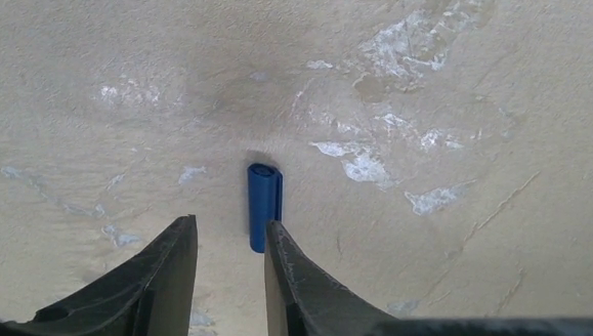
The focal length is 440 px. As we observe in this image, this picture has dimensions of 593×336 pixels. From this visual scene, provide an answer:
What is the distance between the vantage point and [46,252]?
19.8cm

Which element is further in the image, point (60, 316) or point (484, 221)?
point (484, 221)

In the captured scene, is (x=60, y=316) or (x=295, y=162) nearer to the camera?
(x=60, y=316)

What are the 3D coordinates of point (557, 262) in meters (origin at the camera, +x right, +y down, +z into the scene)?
(0.127, 0.046, 0.228)

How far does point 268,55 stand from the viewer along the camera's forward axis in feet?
0.525

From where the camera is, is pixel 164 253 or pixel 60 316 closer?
pixel 60 316

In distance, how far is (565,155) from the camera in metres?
0.195

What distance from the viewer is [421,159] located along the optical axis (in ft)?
0.622

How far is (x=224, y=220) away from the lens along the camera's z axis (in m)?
0.197

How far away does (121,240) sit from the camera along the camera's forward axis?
0.649 ft

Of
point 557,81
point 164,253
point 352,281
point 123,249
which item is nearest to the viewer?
point 164,253

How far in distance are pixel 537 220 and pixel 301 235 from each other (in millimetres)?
108

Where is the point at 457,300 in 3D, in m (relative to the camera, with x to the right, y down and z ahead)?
(0.082, 0.068, 0.236)

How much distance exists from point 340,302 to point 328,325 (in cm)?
1.5

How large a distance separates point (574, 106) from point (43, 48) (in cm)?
20.4

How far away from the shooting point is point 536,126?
7.34 inches

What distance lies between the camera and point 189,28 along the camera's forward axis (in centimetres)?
15.2

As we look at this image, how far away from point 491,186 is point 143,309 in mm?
168

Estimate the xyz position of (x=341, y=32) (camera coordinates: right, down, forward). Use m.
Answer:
(0.016, -0.049, 0.158)

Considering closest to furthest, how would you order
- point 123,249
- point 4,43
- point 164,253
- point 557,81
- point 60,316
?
point 60,316
point 164,253
point 4,43
point 557,81
point 123,249

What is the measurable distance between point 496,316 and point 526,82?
0.433 feet

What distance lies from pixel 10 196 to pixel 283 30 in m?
0.137

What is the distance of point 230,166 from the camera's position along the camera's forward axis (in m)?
0.183
